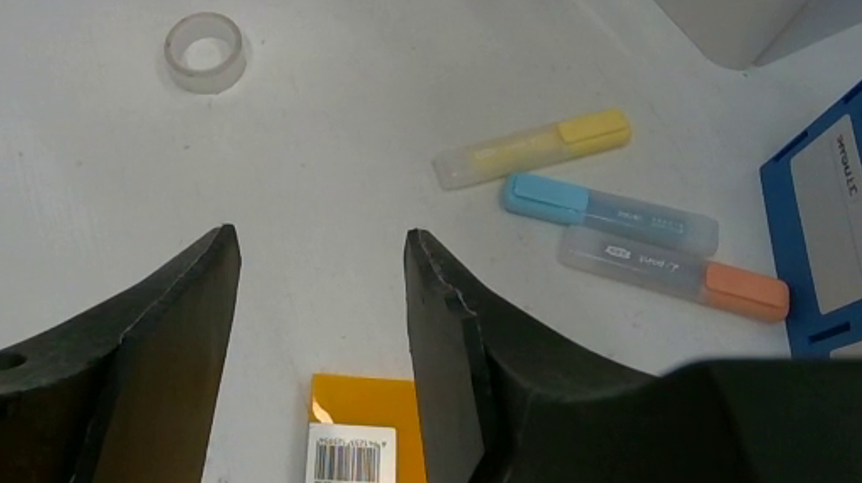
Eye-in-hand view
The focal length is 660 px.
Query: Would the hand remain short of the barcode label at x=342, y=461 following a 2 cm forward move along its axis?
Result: No
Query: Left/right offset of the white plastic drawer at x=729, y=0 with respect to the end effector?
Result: 23.4 cm to the right
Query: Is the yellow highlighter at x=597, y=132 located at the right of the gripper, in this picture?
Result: Yes
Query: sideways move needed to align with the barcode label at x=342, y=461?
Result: 0.3 cm to the right
